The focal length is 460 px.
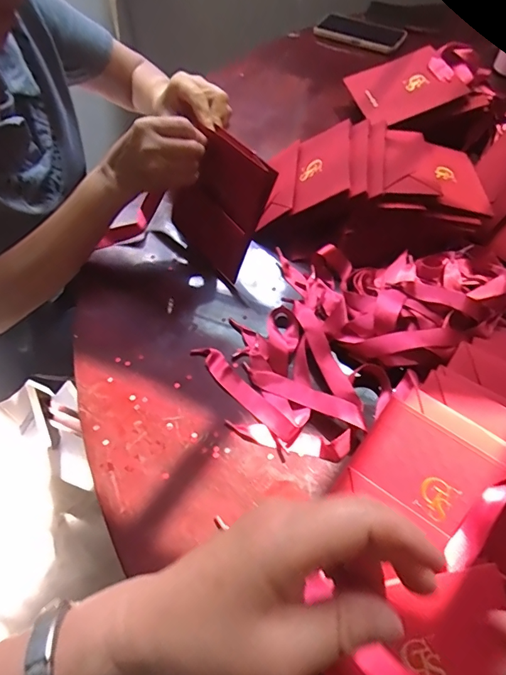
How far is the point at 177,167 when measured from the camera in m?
0.483

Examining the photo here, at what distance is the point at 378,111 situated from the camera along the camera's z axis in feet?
2.280

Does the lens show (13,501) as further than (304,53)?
Yes

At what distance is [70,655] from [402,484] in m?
0.271

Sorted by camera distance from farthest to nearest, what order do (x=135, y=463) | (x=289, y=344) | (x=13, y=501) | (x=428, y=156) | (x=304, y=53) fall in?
(x=13, y=501) > (x=304, y=53) > (x=428, y=156) > (x=289, y=344) > (x=135, y=463)

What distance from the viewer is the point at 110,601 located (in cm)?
20.5

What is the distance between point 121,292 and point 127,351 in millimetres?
105

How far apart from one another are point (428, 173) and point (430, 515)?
1.276 ft

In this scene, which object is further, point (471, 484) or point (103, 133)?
point (103, 133)

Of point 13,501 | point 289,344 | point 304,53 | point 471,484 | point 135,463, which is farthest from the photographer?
point 13,501

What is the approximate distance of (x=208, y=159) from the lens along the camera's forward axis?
51.9cm

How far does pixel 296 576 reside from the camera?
174mm

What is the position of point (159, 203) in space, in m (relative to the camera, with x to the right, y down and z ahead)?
(-0.121, -0.174, 0.592)

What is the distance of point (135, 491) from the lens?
1.350ft

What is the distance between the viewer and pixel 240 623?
0.169 m

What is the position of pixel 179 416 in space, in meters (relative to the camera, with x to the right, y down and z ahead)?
(-0.073, 0.078, 0.451)

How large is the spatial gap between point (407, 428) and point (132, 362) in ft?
0.928

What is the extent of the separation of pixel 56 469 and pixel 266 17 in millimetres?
1437

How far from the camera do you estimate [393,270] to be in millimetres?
521

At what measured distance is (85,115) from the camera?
27.73 inches

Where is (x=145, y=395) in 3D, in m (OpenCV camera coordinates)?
(-0.110, 0.059, 0.464)

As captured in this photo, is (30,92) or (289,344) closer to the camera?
(289,344)

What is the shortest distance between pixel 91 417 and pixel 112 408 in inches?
0.87
